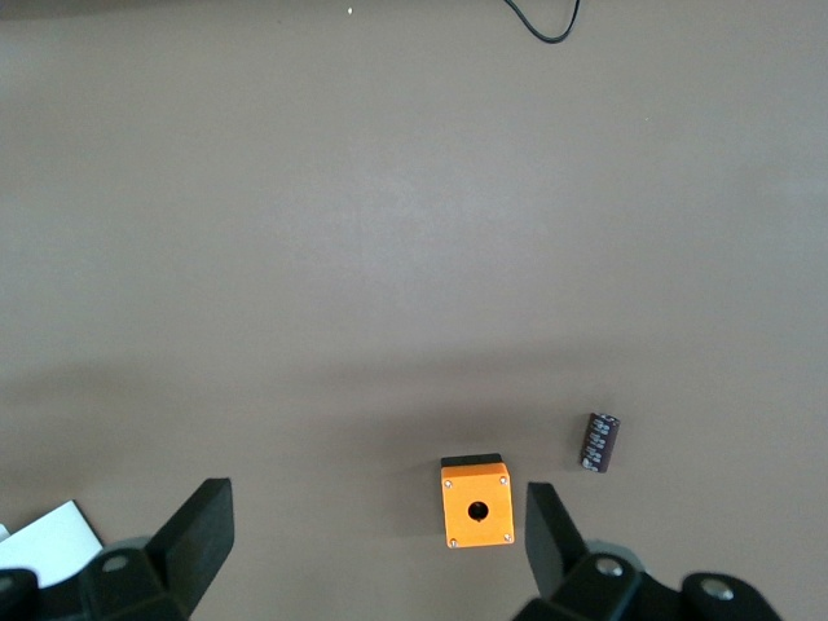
[request] In 3D, how far are the fingertips from the orange box at (475, 479)? (Unit: mm)
[reply] 394 millimetres
